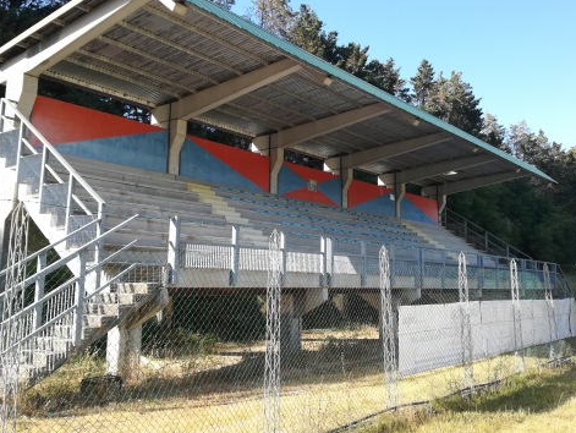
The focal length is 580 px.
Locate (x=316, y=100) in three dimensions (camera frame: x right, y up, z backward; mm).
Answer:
(925, 3806, -18964)

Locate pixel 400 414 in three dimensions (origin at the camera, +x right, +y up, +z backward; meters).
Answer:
(1.45, -2.54, -7.57)

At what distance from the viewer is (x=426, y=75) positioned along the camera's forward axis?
63.1 meters

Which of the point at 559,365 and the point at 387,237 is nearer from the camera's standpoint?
the point at 559,365

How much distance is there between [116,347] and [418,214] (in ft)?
72.7

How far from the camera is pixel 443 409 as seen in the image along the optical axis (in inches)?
328

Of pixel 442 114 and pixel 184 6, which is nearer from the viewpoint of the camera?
pixel 184 6

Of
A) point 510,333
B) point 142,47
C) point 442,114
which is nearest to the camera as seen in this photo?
point 510,333

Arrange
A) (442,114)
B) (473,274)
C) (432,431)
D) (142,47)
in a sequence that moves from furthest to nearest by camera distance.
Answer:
(442,114), (473,274), (142,47), (432,431)

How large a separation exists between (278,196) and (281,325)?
7.96 metres

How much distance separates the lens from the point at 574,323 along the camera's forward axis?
14.7 meters

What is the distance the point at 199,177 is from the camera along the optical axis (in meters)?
19.0

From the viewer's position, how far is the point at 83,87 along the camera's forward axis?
1667 cm

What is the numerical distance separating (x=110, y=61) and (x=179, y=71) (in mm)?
1878

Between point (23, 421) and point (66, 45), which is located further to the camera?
point (66, 45)

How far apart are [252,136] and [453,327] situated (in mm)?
14691

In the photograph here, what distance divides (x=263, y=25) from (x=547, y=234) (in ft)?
98.2

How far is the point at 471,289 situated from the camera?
18428 mm

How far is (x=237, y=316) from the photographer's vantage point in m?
19.4

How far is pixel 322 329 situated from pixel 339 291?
25.0 ft

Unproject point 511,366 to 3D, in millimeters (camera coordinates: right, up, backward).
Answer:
(4599, -3073, -12020)

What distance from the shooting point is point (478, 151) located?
24.3 m

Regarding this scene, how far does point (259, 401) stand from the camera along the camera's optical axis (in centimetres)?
963
